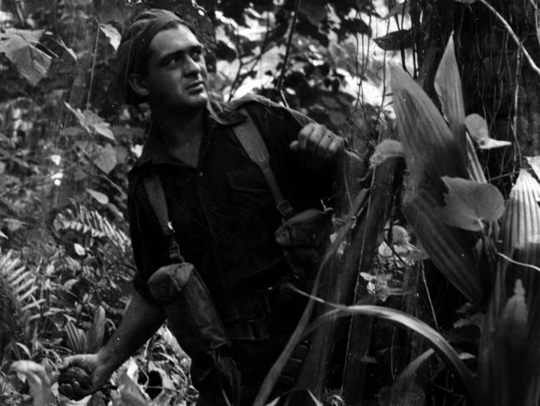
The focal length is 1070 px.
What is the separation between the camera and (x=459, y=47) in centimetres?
412

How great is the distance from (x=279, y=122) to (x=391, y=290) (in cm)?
76

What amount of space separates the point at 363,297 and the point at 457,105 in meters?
0.99

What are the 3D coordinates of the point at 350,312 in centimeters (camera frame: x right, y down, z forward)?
(24, 33, 323)

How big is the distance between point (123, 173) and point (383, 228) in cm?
379

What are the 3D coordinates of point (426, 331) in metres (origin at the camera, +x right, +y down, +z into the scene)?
(0.47, 0.39, 3.23)

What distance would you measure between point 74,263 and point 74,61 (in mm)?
1218

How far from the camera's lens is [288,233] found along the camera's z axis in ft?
11.7

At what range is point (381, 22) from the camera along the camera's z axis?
491 cm

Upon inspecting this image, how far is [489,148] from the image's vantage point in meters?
3.65

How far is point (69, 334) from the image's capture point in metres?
4.32

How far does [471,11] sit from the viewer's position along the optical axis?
4078 mm

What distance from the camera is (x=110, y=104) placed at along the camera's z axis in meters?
6.96

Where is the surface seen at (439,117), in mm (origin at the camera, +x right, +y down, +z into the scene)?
(531, -266, 3354)

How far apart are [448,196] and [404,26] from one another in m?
1.44

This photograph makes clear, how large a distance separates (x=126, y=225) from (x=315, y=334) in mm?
3304

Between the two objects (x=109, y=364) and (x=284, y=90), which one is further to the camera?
(x=284, y=90)

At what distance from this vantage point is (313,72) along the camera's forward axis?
24.4 feet

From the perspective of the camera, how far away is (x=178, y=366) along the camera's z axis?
554 cm

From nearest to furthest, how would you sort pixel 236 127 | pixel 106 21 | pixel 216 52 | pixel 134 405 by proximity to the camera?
pixel 134 405
pixel 236 127
pixel 106 21
pixel 216 52

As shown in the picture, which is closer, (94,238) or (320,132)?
(320,132)

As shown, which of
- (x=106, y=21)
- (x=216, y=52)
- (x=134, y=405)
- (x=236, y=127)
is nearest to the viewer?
(x=134, y=405)
